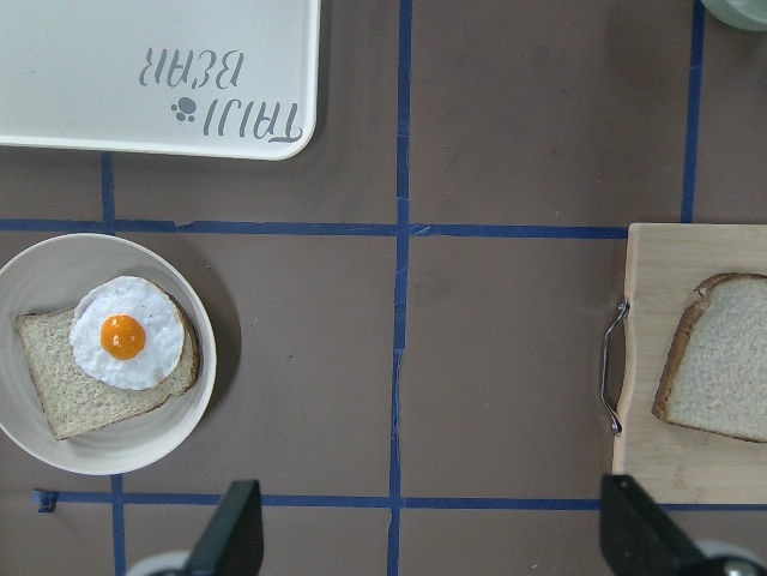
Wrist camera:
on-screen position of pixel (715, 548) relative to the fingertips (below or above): below
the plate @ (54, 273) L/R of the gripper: left
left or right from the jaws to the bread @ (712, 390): right
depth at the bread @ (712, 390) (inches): 18.3
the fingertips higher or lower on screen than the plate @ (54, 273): lower
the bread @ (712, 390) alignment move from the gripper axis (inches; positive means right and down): (10.3, 2.4)
